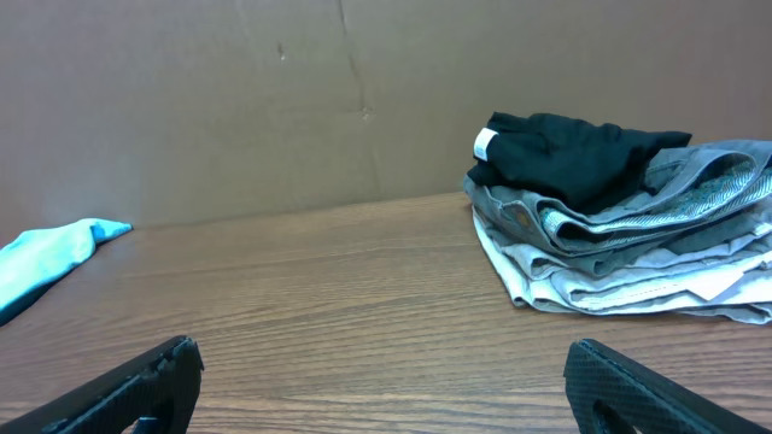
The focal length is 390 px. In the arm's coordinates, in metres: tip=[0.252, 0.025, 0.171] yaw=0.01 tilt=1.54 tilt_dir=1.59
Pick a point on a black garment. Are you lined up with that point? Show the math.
Black garment: at (572, 160)
Spot straight below the gripper: below the picture
Error right in the picture ≈ 0.167 m
Error up in the picture ≈ 0.288 m
Picture right, in the arm's axes = (cos(yaw), sin(yaw)) = (cos(0.01), sin(0.01)) = (1.000, 0.010)
Picture up, in the arm's axes = (-sin(yaw), cos(yaw)) = (-0.010, 1.000)
Move = error right · picture right + error up · picture up = 0.167 · (1.000, 0.010) + 0.288 · (-0.010, 1.000) = (0.164, 0.290) m
Target = tip + move = (0.252, 0.025) + (0.164, 0.290) = (0.416, 0.315) m
Distance to move = √(0.164² + 0.290²) = 0.333 m
Lined up (within 0.02 m)? 0.333 ≥ 0.02, so no
